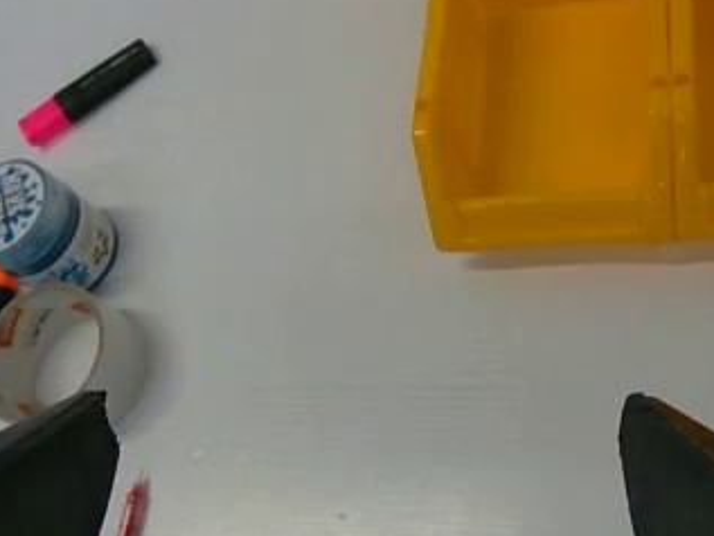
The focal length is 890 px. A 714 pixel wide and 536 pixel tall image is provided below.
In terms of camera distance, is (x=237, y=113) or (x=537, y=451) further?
(x=237, y=113)

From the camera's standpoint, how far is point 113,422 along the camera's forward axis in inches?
20.16

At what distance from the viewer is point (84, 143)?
0.62 metres

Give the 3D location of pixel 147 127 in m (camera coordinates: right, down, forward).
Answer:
(-0.139, -0.093, 0.601)

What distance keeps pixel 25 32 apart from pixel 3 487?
2.110 ft

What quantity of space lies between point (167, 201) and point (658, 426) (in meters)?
0.48

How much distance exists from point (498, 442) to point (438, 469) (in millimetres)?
34

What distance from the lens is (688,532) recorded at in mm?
111

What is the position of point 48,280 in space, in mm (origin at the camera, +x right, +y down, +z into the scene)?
(-184, 8, 538)

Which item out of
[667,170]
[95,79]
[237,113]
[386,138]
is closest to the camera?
[667,170]

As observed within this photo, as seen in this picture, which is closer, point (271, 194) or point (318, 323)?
point (318, 323)

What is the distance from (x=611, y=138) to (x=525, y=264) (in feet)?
0.28

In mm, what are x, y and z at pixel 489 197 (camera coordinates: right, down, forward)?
(73, -38, 481)

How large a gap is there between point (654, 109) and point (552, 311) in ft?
0.38

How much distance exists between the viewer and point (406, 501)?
1.444 ft

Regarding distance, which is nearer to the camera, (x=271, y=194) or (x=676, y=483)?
(x=676, y=483)

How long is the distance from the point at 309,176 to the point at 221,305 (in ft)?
0.31

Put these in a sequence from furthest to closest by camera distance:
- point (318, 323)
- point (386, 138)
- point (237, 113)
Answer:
1. point (237, 113)
2. point (386, 138)
3. point (318, 323)

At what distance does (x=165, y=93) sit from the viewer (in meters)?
0.61

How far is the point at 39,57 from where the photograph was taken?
2.187 ft

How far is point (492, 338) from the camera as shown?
0.46m

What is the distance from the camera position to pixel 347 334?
19.21 inches

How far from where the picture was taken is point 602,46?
1.639 feet
